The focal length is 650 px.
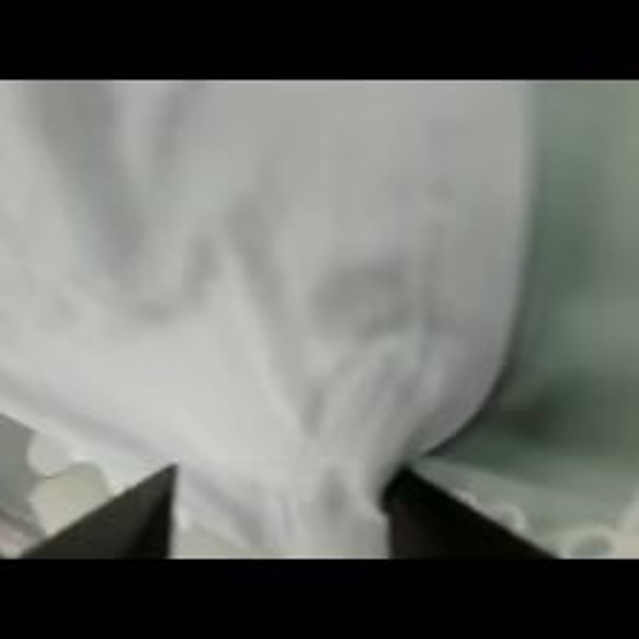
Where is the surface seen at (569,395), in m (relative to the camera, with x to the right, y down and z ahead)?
(0.058, 0.008, 0.131)

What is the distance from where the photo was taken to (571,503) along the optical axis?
0.147 meters

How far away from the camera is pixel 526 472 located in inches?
5.90

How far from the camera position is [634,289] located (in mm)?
112

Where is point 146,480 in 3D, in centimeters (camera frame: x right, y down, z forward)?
(-3.6, 3.4, 17.8)

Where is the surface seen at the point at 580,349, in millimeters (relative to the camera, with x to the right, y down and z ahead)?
(57, -1, 123)

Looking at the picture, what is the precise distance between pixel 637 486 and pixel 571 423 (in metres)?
0.021

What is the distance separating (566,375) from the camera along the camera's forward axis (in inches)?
5.06

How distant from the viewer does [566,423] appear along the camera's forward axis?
5.33 inches

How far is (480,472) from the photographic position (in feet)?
0.521

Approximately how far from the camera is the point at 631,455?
0.437ft

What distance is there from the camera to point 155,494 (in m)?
0.168

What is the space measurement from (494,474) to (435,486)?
0.054 ft

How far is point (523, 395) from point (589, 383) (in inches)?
0.56

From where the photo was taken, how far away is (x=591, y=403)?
0.129 metres

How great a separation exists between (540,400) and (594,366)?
15 millimetres

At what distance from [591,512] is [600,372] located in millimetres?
39
